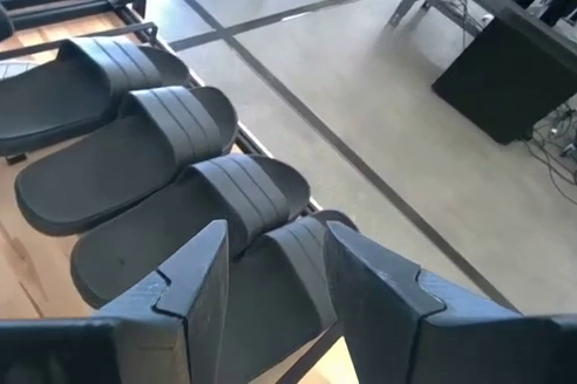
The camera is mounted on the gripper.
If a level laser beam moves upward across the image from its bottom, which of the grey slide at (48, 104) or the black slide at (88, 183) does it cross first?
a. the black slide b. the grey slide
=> a
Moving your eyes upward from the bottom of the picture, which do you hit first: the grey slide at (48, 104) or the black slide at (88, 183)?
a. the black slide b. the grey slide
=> a
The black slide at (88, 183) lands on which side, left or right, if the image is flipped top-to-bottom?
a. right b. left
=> b
